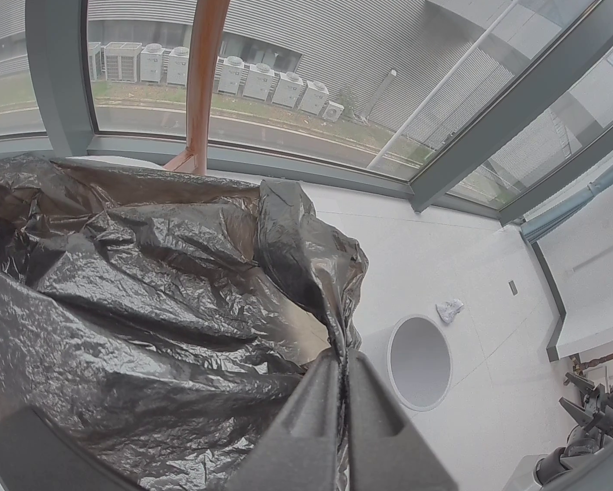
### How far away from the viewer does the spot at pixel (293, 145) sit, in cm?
72.9 centimeters

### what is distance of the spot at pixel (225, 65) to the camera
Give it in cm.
47.0 centimeters

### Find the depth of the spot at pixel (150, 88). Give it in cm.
45.8 centimeters

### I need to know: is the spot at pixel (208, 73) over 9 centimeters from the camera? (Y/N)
Y

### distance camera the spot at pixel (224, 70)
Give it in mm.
477 millimeters

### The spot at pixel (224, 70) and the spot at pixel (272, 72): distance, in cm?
13.4 centimeters

